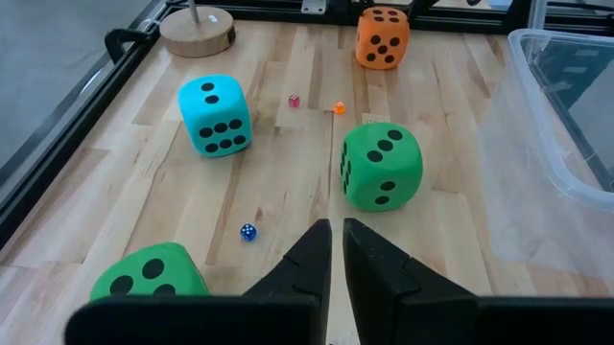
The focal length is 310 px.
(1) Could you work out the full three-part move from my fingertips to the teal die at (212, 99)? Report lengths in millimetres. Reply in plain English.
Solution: 133 millimeters left, 12 millimeters up and 299 millimeters forward to reach the teal die at (212, 99).
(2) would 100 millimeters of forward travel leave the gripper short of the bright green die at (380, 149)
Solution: yes
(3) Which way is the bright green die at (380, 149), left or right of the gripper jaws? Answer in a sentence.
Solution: Pretty sure it's right.
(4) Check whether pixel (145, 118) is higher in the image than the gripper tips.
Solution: Yes.
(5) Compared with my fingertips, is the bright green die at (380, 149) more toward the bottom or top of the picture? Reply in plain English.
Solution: The bright green die at (380, 149) is closer to the top edge than the fingertips.
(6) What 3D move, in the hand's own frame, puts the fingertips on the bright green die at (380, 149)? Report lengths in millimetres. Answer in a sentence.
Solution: In gripper coordinates, the offset from the fingertips to the bright green die at (380, 149) is 65 millimeters right, 34 millimeters down and 230 millimeters forward.
